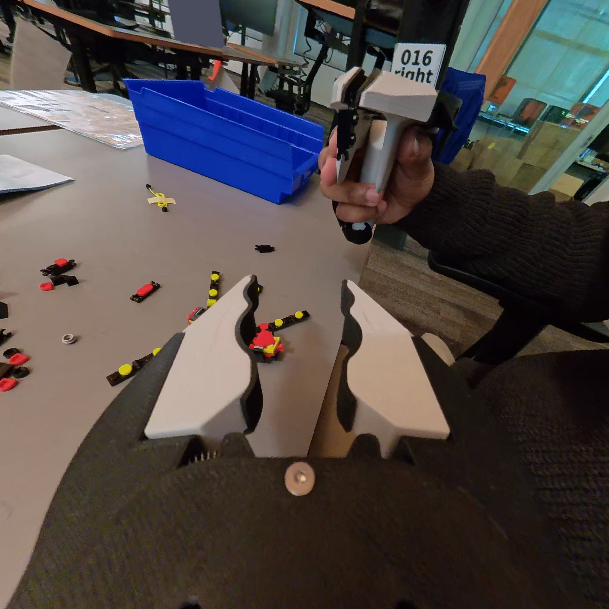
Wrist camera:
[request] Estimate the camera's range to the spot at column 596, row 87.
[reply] It's 3.710 m away.
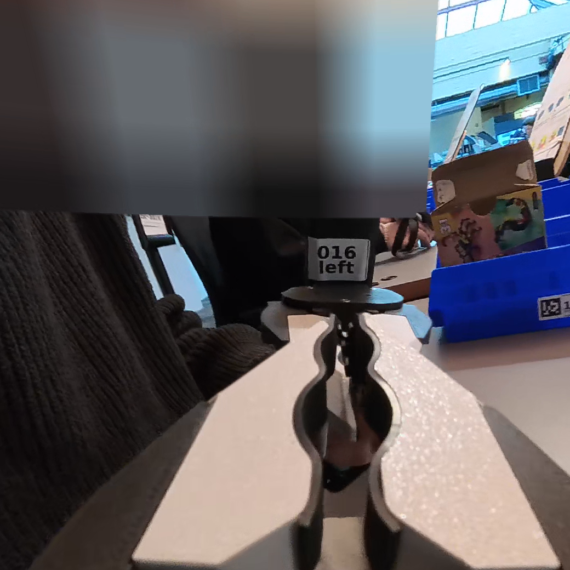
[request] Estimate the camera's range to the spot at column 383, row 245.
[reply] It's 1.098 m away.
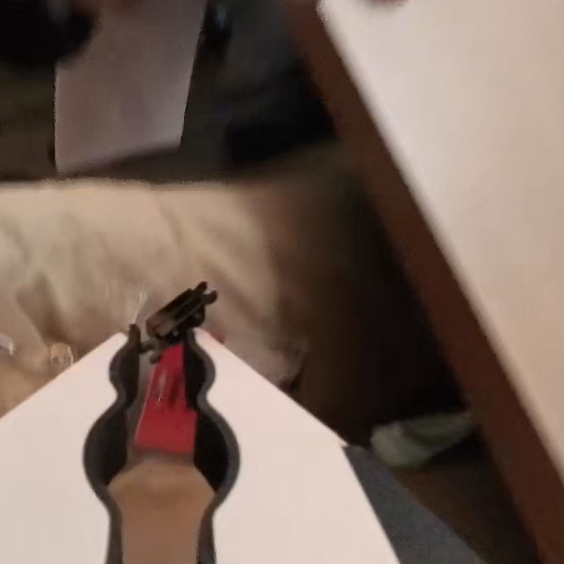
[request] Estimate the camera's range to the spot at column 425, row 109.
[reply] It's 0.216 m away.
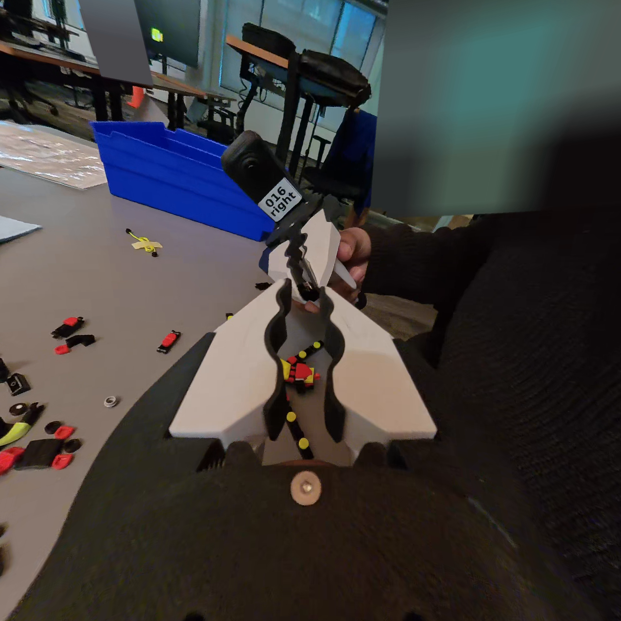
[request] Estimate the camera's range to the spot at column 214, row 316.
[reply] It's 0.299 m away.
